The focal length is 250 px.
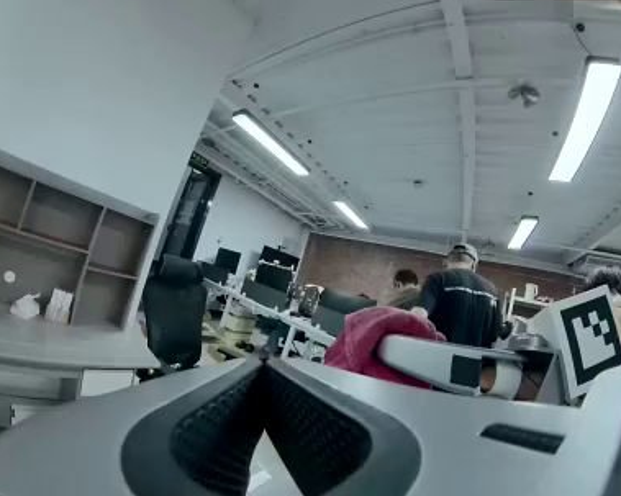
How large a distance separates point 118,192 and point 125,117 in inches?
15.11

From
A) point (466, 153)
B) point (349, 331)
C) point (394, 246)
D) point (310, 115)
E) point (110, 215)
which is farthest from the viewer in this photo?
point (394, 246)

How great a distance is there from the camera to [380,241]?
221.75 inches

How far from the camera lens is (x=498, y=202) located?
3.098 meters

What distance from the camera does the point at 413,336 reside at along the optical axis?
20.3 cm

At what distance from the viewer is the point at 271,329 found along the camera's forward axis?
352.4 cm

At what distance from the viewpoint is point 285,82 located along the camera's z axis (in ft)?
6.858

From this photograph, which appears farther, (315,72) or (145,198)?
(315,72)

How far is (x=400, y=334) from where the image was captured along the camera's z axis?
0.201m

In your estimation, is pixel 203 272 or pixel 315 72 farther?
pixel 203 272

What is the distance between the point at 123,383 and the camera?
0.743m

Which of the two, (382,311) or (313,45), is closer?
(382,311)

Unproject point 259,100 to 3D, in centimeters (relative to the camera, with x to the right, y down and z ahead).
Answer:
(-53.0, -165.5, 244.3)

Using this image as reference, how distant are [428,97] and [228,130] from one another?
7.414 feet

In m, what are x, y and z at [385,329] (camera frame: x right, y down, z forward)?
(0.063, 0.067, 0.198)

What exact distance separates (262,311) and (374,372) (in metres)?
3.053

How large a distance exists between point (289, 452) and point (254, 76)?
2.687m

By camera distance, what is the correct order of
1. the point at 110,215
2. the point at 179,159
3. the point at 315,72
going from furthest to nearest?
the point at 315,72 → the point at 179,159 → the point at 110,215

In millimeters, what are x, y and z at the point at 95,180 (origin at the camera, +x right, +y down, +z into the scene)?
(-979, -307, 853)

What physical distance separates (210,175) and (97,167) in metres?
3.905

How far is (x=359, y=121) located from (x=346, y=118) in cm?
14.4

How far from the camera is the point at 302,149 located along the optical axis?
3.304m

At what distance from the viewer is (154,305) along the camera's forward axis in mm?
1253
